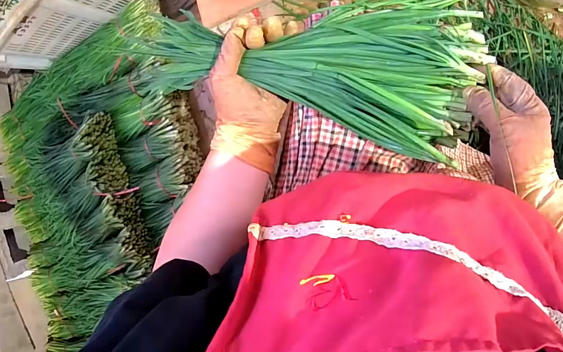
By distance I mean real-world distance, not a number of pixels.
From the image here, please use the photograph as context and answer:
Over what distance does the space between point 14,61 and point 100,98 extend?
0.30 metres

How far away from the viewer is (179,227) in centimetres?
32.3

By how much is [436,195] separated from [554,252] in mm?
89

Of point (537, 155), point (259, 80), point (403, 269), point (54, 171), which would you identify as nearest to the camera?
point (403, 269)

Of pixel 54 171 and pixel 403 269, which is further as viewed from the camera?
pixel 54 171

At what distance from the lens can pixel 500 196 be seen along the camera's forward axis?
0.582 ft

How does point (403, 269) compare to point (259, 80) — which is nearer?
point (403, 269)

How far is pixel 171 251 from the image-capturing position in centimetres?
31.4

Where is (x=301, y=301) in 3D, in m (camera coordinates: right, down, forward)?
(0.009, 0.057, 0.152)

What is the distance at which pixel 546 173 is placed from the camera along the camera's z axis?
21.3cm

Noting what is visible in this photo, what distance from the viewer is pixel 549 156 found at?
217 mm

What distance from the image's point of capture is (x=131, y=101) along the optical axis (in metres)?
0.80

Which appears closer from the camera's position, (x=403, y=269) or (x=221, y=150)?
(x=403, y=269)

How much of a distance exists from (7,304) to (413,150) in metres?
1.16

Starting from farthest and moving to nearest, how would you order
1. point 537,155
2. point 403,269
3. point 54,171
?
1. point 54,171
2. point 537,155
3. point 403,269

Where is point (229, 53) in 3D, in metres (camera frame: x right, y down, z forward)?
(-0.048, -0.115, 0.311)

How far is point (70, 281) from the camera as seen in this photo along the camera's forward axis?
0.88 metres

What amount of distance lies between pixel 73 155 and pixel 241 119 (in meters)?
0.68

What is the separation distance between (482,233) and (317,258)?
0.09 metres

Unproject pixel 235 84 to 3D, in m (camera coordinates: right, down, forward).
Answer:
(-0.043, -0.086, 0.318)

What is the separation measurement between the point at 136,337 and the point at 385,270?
0.12 meters

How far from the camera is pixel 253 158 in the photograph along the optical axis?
33.6 centimetres

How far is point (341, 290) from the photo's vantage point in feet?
0.50
